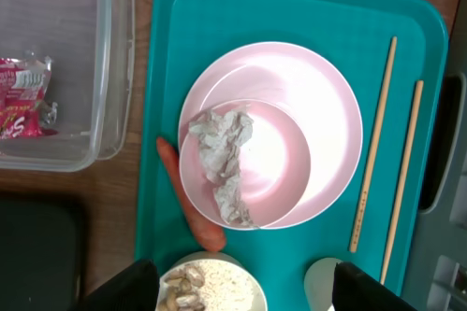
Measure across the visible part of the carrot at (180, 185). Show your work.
Physical span ≈ 12.1 cm
Edges: (156, 146), (219, 250)
Apparent span = √((219 − 156)² + (250 − 146)²) = 122 px
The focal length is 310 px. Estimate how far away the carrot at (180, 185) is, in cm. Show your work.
Distance from the camera = focal length × physical span ÷ apparent span = 310 × 12.1 ÷ 122 = 30.7 cm
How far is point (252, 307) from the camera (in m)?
0.327
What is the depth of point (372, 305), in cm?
6.8
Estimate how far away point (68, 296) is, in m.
0.321
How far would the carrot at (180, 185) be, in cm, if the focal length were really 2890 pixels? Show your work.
Distance from the camera = focal length × physical span ÷ apparent span = 2890 × 12.1 ÷ 122 = 286.6 cm
